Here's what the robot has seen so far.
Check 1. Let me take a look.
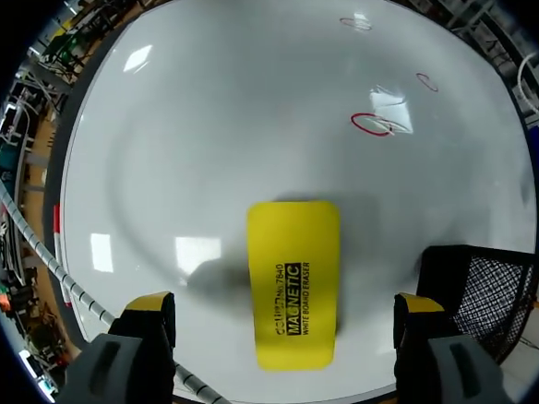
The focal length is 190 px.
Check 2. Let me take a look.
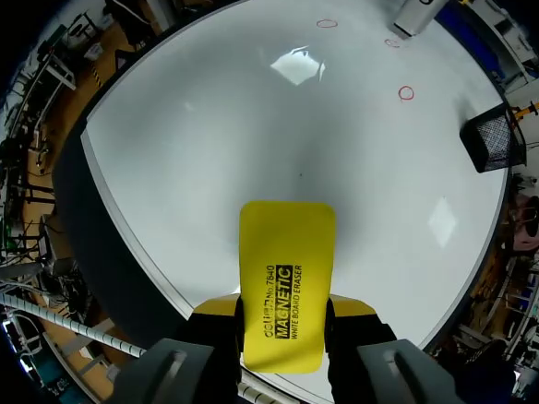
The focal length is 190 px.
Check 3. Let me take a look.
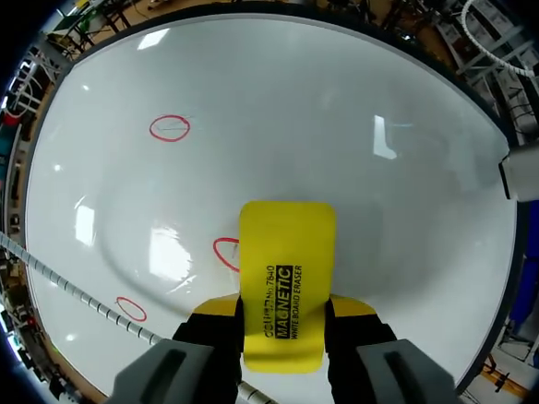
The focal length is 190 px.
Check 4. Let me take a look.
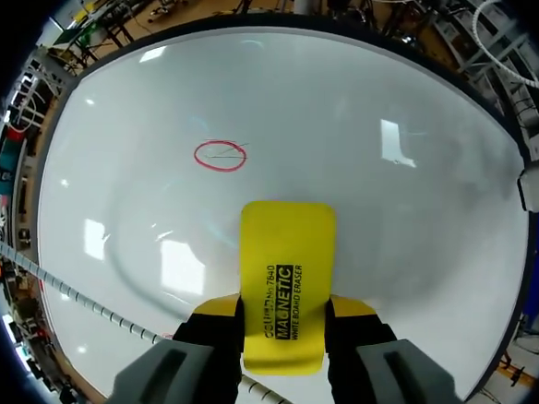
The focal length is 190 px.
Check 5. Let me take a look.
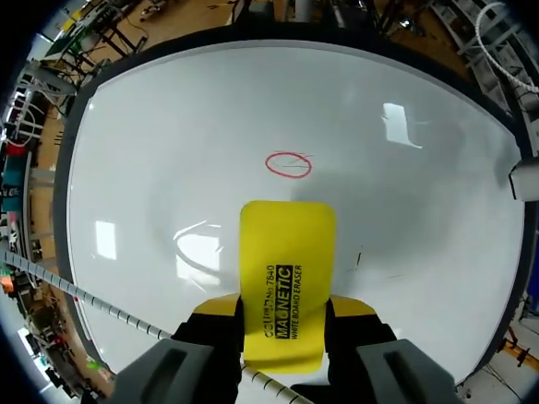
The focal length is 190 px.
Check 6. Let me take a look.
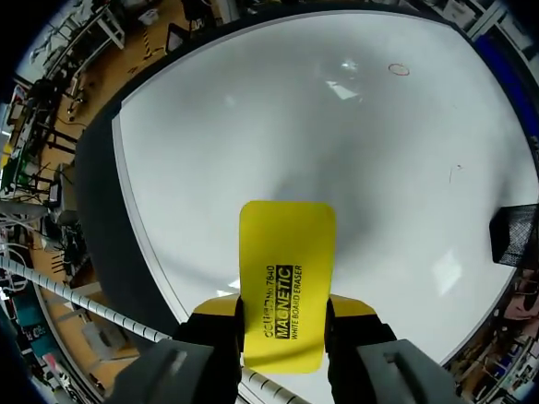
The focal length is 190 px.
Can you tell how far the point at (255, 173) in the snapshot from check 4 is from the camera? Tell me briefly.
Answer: That's 128mm.
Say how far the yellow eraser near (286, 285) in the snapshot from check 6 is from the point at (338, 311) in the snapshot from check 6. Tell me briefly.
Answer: 28mm or so.
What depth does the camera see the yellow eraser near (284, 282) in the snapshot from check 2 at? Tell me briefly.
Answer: That's 85mm.
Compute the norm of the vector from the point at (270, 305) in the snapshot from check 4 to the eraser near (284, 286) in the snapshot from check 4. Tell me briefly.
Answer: 12mm
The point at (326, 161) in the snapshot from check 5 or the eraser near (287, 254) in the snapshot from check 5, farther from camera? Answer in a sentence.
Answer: The point at (326, 161) in the snapshot from check 5 is the farther one.
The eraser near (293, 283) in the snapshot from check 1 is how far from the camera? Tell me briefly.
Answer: It's about 96mm away.
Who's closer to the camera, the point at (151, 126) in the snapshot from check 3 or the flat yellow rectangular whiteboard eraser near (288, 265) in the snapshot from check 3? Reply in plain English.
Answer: The flat yellow rectangular whiteboard eraser near (288, 265) in the snapshot from check 3.
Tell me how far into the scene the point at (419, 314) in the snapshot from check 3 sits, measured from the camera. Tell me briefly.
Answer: Close to 113mm.
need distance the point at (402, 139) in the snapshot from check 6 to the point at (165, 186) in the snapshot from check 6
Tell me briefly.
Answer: That's roughly 250mm.
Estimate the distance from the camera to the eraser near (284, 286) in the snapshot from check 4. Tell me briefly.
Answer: Roughly 84mm from the viewpoint.
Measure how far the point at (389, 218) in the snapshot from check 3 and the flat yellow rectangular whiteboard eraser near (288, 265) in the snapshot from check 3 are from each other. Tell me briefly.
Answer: Best guess: 88mm.
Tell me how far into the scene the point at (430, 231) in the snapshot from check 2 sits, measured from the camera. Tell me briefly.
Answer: 157mm.
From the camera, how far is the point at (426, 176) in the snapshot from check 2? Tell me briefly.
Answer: Approximately 163mm.
